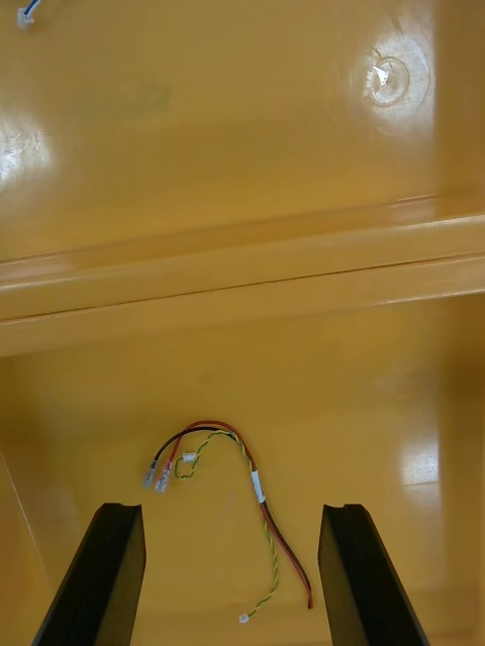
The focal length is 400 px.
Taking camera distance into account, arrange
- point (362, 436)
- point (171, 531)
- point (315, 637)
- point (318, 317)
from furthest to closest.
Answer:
1. point (315, 637)
2. point (171, 531)
3. point (362, 436)
4. point (318, 317)

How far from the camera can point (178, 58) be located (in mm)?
188

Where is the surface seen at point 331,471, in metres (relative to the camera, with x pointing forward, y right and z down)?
(0.254, 0.063, 0.095)

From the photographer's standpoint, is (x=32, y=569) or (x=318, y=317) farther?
(x=32, y=569)

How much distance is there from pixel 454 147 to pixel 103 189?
17.9cm

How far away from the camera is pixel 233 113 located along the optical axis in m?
0.195

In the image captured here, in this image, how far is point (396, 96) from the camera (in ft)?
0.628

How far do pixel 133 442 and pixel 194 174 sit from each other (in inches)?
6.45

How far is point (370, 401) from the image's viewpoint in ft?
0.785

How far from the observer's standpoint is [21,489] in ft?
0.856

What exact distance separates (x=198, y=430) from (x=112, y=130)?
0.174 metres

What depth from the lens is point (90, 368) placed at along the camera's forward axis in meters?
0.236

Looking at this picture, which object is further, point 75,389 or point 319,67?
point 75,389

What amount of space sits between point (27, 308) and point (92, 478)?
0.146m

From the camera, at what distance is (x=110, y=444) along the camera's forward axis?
250 mm

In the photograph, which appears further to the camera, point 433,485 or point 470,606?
point 470,606

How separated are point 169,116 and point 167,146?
0.014m

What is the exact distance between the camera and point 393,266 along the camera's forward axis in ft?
0.497

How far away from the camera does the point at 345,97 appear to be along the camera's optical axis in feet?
0.630

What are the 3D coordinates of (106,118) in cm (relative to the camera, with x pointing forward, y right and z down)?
(19.7, -6.3, -10.2)

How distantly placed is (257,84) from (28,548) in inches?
12.54

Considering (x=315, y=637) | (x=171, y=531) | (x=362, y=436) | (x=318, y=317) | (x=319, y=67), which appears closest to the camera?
(x=319, y=67)

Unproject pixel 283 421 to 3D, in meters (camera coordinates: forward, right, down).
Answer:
(0.244, 0.030, 0.060)
